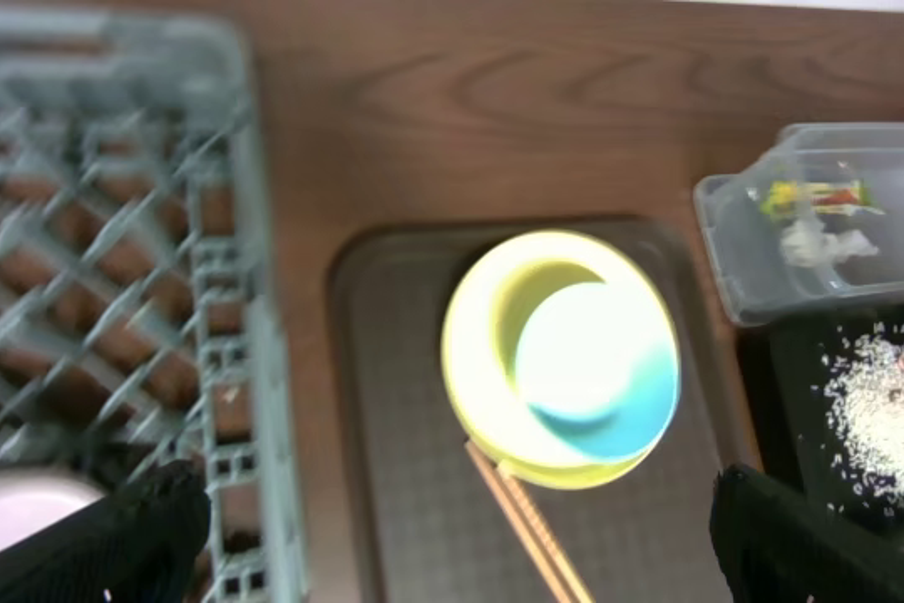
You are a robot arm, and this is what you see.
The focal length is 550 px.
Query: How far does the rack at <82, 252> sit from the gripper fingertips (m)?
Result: The fingertips are 0.340 m from the rack at <82, 252>.
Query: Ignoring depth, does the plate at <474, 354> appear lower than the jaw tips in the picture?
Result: No.
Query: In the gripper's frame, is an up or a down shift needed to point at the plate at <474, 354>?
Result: In the gripper's own frame, the vertical direction toward the plate at <474, 354> is down.
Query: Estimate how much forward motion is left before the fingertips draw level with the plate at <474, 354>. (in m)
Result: Something like 0.264 m.
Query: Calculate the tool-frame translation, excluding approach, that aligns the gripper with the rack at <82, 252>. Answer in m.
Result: The sideways and vertical offset from the gripper's axis to the rack at <82, 252> is 0.231 m to the left and 0.048 m down.
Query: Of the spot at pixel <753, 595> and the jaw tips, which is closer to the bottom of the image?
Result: The spot at pixel <753, 595> is nearer the bottom of the image than the jaw tips.
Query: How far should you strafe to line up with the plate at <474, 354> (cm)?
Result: Maybe 1.5 cm to the right.
